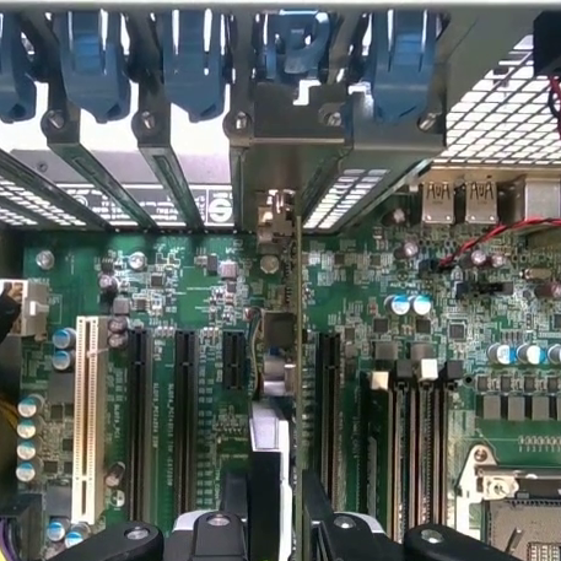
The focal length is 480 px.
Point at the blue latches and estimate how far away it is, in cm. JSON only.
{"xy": [195, 55], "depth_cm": 9.1}
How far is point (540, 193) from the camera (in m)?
0.185
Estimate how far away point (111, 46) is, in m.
0.092
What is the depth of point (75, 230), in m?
0.214
